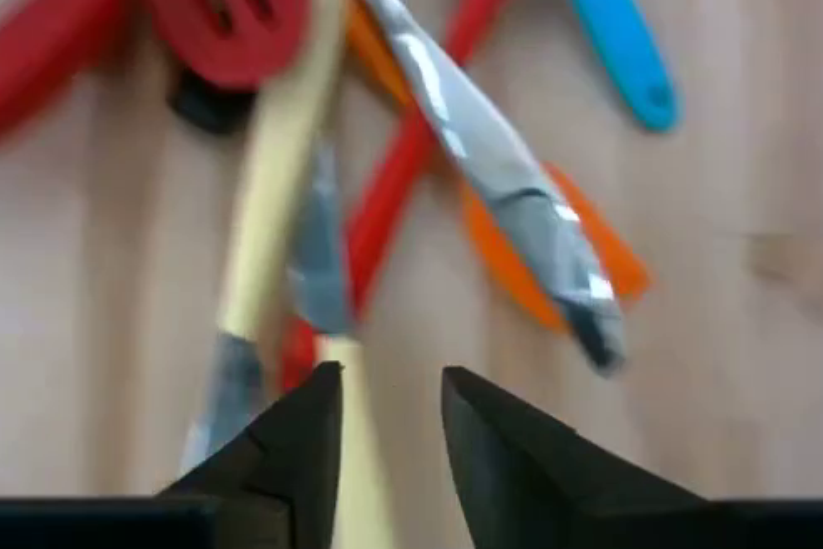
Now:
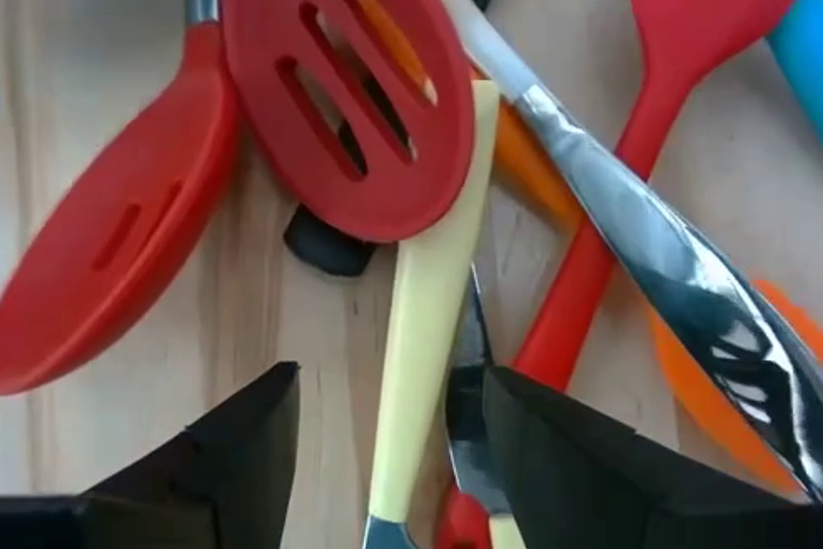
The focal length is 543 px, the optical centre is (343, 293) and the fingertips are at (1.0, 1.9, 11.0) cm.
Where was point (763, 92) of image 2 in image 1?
[559, 13]
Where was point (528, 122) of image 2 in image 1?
[369, 10]
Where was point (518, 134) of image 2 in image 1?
[366, 24]
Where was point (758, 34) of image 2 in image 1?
out of view
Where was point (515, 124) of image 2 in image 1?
[363, 14]
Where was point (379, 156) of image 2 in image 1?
[245, 21]
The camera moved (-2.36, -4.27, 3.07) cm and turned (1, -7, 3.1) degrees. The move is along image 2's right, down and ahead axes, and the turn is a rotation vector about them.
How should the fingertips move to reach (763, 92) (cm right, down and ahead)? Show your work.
In image 1: (559, 13)
Lens distortion: small
Corrected for the turn = (559, 13) rotated by (-1, 7, -3.1) degrees = (621, -4)
Parallax in x = 621 − 763 = -142 px
Pixels from centre = 621 − 343 = 278 px
Depth = (focal length × move right − pixels from centre × move ahead) ÷ parallax = (543 × (-2.36) − 278 × 3.07) ÷ (-142) = (-1281.48 − 853.46) ÷ (-142) = -2134.94 ÷ (-142) = 15.0 cm
Right of the camera ≈ 11.8 cm
Down from the camera ≈ -5.6 cm
Offset = (right, down, depth) − fingertips = (11.8, -5.6, 15.0) − (1.0, 1.9, 11.0) = (10.8, -7.5, 4.0) cm
Between the fingers? no
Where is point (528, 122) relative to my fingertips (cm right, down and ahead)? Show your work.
In image 1: (369, 10)
Lens distortion: small
Corrected for the turn = (369, 10) rotated by (-1, 7, -3.1) degrees = (420, 16)
Parallax in x = 420 − 528 = -108 px
Pixels from centre = 420 − 343 = 77 px
Depth = (focal length × move right − pixels from centre × move ahead) ÷ parallax = (543 × (-2.36) − 77 × 3.07) ÷ (-108) = (-1281.48 − 236.39) ÷ (-108) = -1517.87 ÷ (-108) = 14.1 cm
Right of the camera = (x − centre x) × depth ÷ focal length = (528 − 343) × 14.1 ÷ 543 = 4.8 cm
Down from the camera = (y − centre y) × depth ÷ focal length = (122 − 293) × 14.1 ÷ 543 = -4.4 cm
Offset = (right, down, depth) − fingertips = (4.8, -4.4, 14.1) − (1.0, 1.9, 11.0) = (3.8, -6.3, 3.1) cm
Between the fingers? no
